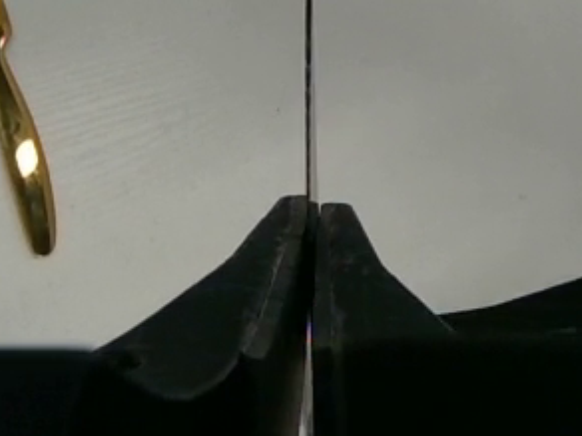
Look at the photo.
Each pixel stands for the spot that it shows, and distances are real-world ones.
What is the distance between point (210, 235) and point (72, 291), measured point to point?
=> About 76 mm
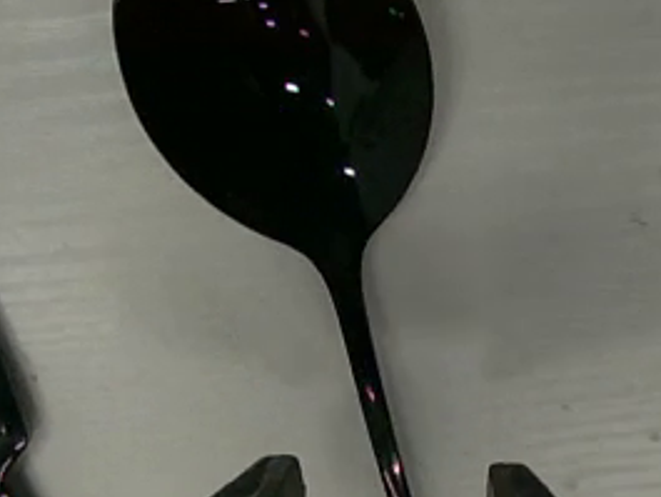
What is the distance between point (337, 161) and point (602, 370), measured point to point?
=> About 61 mm
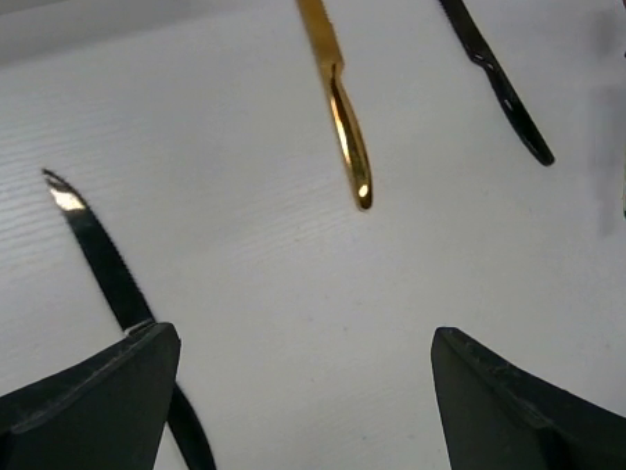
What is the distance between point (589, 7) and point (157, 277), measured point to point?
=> About 426 mm
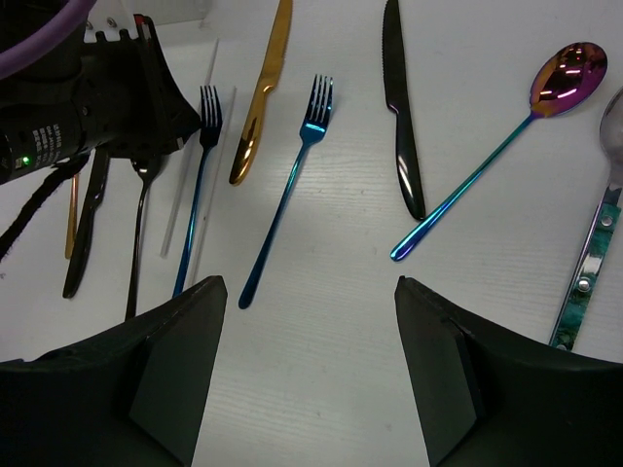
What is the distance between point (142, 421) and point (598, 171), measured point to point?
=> About 317 mm
